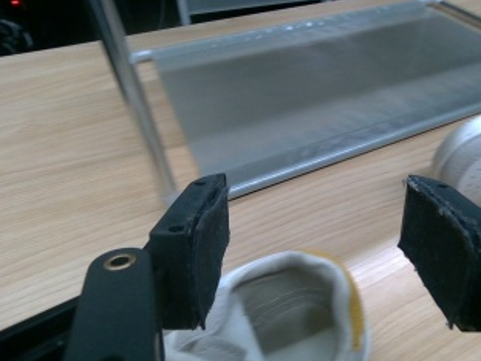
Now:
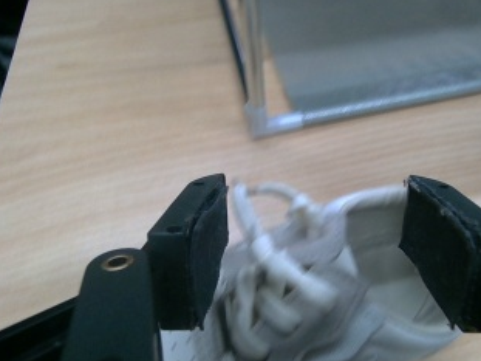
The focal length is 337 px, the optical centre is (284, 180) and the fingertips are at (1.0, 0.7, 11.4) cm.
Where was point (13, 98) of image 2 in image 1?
out of view
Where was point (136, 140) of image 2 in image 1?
[54, 240]
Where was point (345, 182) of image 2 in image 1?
[259, 249]
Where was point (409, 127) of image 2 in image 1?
[313, 189]
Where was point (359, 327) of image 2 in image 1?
out of view
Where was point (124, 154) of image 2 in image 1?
[41, 256]
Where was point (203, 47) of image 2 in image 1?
[121, 141]
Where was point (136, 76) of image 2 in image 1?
[55, 177]
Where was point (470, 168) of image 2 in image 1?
[370, 218]
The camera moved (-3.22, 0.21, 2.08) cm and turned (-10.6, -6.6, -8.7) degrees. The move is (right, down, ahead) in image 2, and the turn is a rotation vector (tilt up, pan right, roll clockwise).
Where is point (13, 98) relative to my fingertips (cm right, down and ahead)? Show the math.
In image 1: out of view, so can't triangulate
Depth ≈ 24.9 cm
Right of the camera ≈ -20.3 cm
Down from the camera ≈ -6.1 cm
Offset = (right, down, depth) - fingertips = (-20.3, -6.1, 24.9) - (1.0, 0.7, 11.4) = (-21.3, -6.8, 13.5) cm
Between the fingers? no
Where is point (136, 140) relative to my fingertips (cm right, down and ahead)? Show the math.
In image 1: (54, 240)
Lens distortion: small, but there's too little parallax to triangulate reliably
Depth ≈ 22.6 cm
Right of the camera = (x - centre x) × depth / focal length = (136 - 284) × 22.6 / 337 = -9.9 cm
Down from the camera = (y - centre y) × depth / focal length = (140 - 180) × 22.6 / 337 = -2.7 cm
Offset = (right, down, depth) - fingertips = (-9.9, -2.7, 22.6) - (1.0, 0.7, 11.4) = (-10.9, -3.4, 11.2) cm
Between the fingers? no
